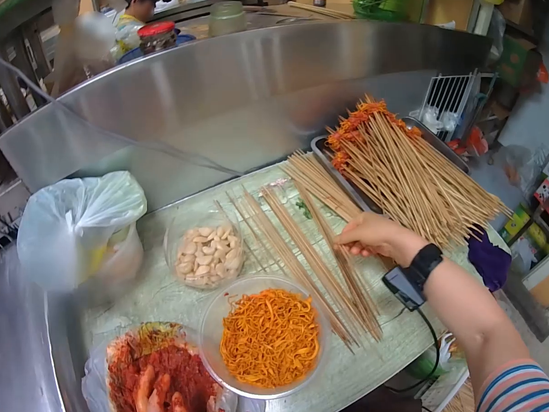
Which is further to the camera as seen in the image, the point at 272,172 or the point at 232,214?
the point at 272,172

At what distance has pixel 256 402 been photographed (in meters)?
0.344

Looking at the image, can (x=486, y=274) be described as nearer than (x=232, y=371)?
No

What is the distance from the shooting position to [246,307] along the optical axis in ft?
1.262

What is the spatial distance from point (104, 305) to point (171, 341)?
0.682 ft

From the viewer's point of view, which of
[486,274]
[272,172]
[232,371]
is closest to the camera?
[232,371]

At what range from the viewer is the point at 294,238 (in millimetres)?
562

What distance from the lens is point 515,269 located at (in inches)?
39.02

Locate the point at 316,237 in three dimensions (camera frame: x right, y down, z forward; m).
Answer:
(0.086, 0.065, 0.560)

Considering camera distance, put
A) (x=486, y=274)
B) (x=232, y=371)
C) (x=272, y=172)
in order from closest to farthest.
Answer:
(x=232, y=371) → (x=486, y=274) → (x=272, y=172)

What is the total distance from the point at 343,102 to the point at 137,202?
606mm

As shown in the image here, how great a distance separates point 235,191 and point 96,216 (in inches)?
13.03

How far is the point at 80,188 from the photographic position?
0.418m

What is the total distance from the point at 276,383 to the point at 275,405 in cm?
9.2

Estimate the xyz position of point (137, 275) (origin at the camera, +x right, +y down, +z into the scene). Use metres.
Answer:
(-0.283, 0.138, 0.513)

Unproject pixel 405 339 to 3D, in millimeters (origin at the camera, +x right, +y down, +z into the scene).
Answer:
(232, 238, 417)

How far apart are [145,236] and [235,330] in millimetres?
334

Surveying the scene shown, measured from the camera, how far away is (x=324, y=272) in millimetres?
511

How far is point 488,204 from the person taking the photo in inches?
19.85

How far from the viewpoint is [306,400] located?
36.3 cm

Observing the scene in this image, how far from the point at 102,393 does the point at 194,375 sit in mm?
183

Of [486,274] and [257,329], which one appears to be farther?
[486,274]

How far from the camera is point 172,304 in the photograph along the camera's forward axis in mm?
481
